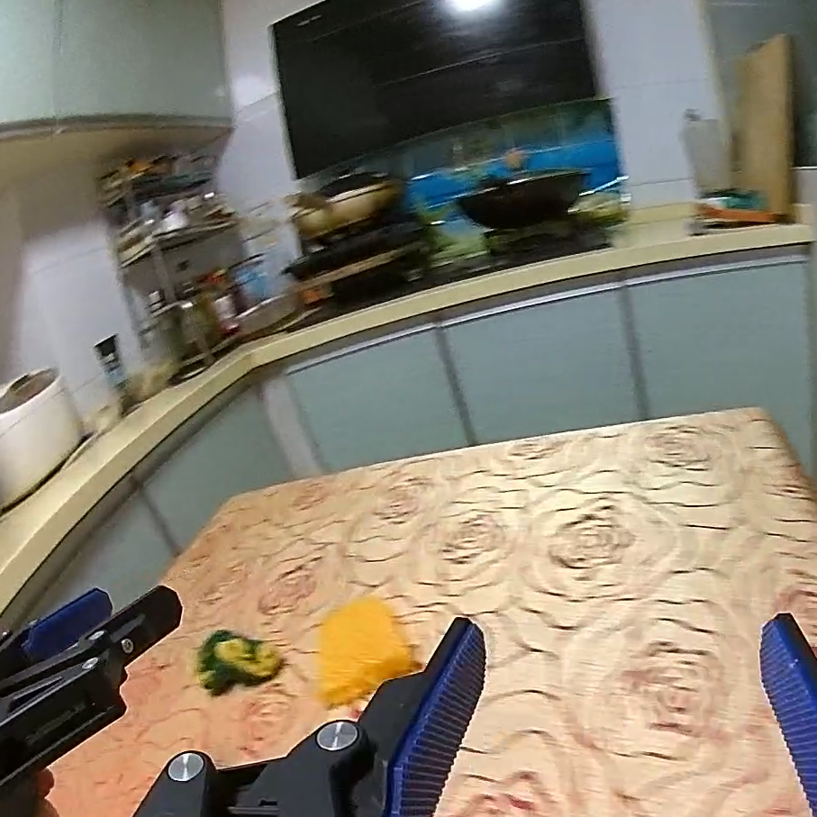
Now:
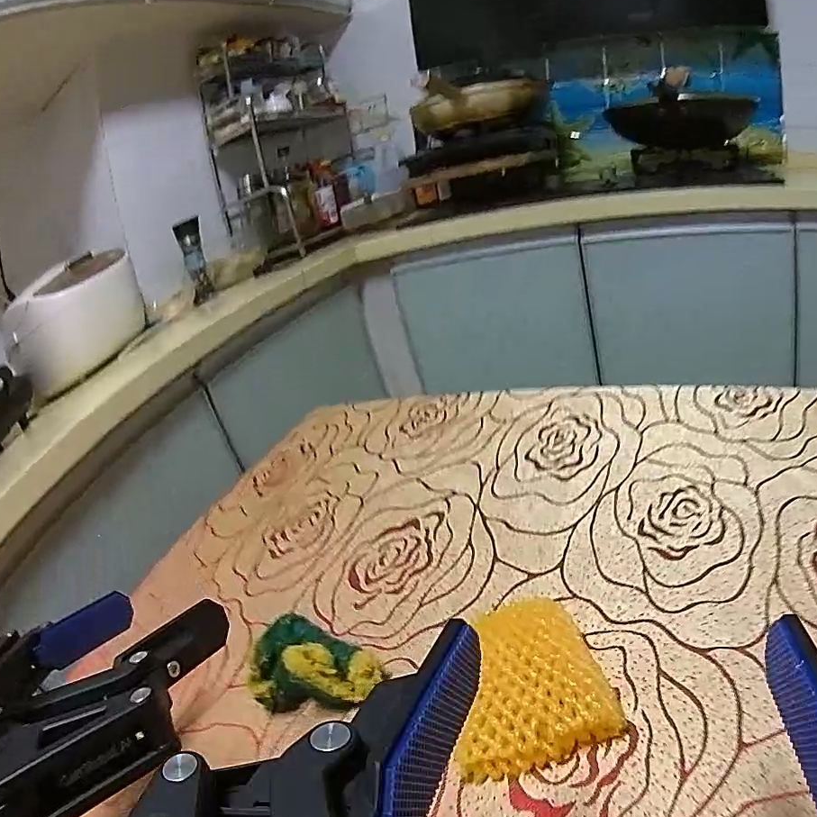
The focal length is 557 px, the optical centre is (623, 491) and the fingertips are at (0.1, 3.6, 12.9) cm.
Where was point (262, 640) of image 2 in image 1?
[203, 646]
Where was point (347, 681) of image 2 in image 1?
[256, 661]
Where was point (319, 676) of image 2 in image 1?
[239, 659]
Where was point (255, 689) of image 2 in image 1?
[201, 677]
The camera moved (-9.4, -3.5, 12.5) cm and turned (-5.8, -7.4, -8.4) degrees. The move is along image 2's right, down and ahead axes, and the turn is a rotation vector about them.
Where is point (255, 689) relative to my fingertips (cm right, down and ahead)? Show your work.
Match in image 1: (201, 677)
Lens distortion: large, but it mostly cancels out here
With the camera's turn undone = (201, 677) rotated by (5.8, 7.4, 8.4) degrees = (296, 552)
Shift in y = 552 - 689 = -137 px
Pixels from centre = 552 - 491 = 61 px
Depth = (focal length × move down - pixels from centre × move ahead) / shift = (557 × (-3.5) - 61 × 12.5) / (-137) = (-1949.5 - 762.5) / (-137) = -2712 / (-137) = 19.8 cm
Right of the camera ≈ -16.5 cm
Down from the camera ≈ 8.9 cm
Offset = (right, down, depth) - fingertips = (-16.5, 8.9, 19.8) - (0.1, 3.6, 12.9) = (-16.6, 5.3, 6.9) cm
Is that point where the fingertips would close? no
